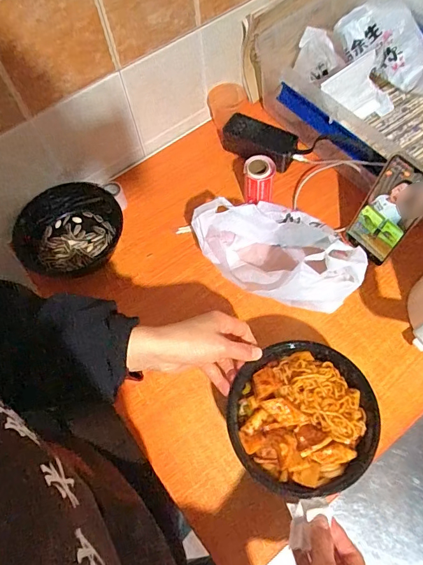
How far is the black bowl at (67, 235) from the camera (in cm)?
68.7
